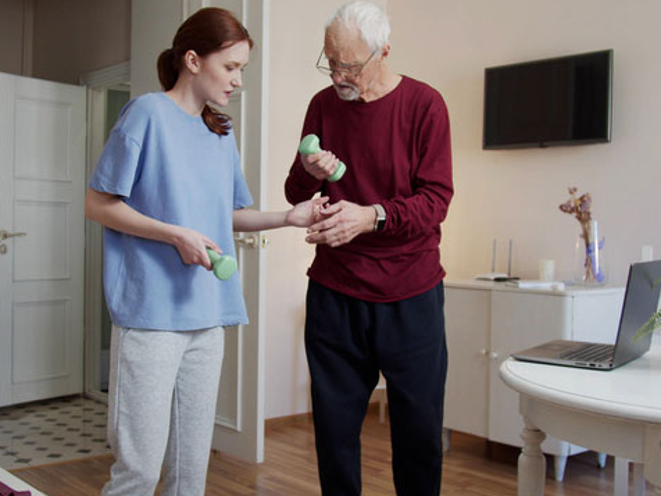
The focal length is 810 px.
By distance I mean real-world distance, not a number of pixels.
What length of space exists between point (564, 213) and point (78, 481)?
102 inches

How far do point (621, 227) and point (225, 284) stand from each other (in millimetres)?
2546

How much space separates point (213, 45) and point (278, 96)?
2689 mm

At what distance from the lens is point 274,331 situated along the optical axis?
4.46 meters

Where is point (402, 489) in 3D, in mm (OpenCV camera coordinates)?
(179, 607, 2041)

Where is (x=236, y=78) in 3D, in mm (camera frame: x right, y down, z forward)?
(-217, -391, 1847)

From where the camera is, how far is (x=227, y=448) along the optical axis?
3.70m

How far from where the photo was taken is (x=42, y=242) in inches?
194

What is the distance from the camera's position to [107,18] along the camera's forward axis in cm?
503

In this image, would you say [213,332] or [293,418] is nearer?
[213,332]

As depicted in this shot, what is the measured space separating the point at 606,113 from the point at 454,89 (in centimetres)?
103

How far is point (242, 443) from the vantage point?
362cm

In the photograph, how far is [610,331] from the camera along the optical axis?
3.69 metres

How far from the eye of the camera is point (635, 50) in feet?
12.4

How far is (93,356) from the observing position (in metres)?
5.21

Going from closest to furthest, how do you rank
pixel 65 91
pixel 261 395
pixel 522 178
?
pixel 261 395, pixel 522 178, pixel 65 91

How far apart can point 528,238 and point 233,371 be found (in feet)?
5.59

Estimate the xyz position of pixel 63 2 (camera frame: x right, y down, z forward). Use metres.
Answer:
(-1.82, -1.67, 5.41)

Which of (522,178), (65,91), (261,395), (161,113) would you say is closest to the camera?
(161,113)

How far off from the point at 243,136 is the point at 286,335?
1370mm

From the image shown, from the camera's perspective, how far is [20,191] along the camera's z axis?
4.81 m

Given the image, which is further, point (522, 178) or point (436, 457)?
point (522, 178)

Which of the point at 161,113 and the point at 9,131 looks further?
the point at 9,131
